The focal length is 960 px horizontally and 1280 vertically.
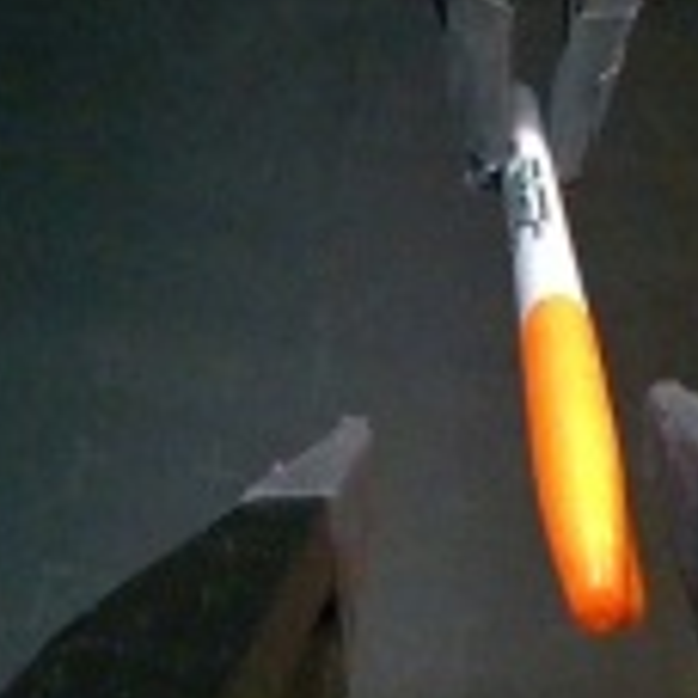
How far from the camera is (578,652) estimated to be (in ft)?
1.150

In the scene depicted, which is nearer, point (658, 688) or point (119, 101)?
point (658, 688)

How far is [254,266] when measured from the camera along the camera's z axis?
45.5cm

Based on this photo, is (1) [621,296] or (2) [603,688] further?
(1) [621,296]

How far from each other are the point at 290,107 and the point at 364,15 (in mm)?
78

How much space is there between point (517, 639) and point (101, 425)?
179 mm

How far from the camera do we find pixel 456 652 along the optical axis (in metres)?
0.352

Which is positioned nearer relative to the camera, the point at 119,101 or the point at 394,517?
the point at 394,517

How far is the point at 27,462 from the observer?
397 mm

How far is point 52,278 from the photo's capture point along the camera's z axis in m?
0.449

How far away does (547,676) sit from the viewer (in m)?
0.346

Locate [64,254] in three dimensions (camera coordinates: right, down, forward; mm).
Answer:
(-128, -33, 458)

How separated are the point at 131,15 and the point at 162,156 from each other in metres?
0.097

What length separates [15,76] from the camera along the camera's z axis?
0.526 metres

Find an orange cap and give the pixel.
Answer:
(578, 486)

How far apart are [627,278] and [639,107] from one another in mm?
109

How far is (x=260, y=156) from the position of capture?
495mm

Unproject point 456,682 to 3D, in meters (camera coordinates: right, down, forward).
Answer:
(0.039, 0.090, 0.346)
